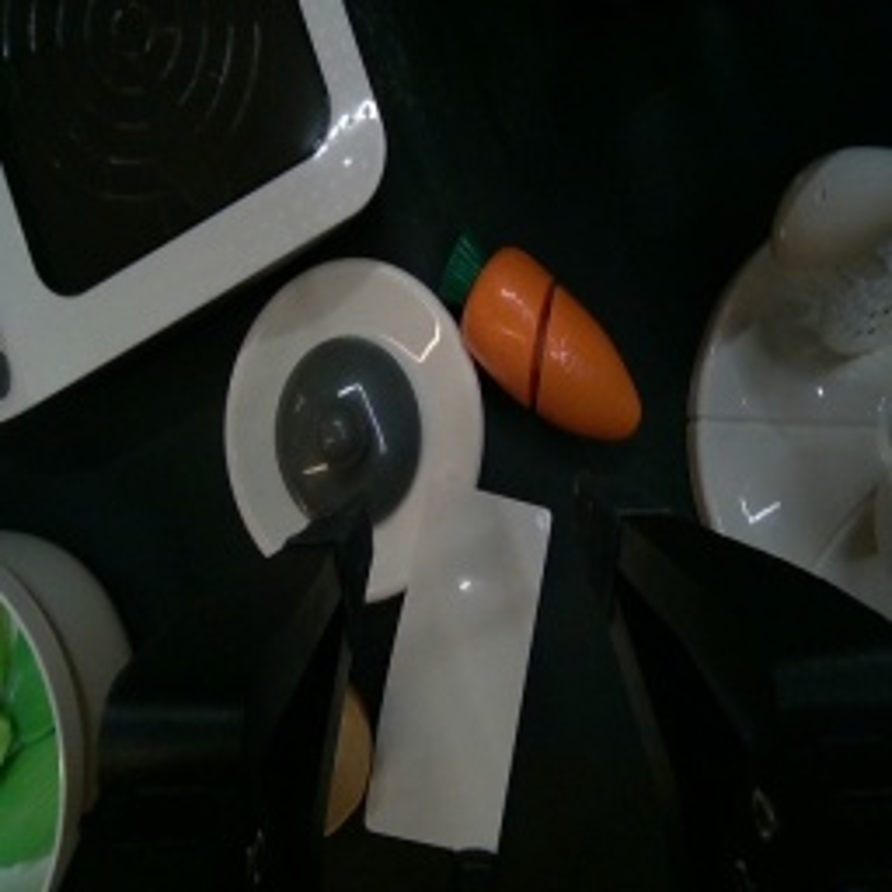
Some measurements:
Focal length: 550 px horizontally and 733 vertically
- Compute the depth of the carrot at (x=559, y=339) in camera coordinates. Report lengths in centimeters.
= 19.9
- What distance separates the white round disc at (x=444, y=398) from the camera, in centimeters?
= 21.4
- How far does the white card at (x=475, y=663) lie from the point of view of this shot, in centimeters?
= 21.7
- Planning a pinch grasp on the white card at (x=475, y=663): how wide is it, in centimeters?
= 5.2
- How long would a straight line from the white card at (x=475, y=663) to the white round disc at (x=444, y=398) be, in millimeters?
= 79
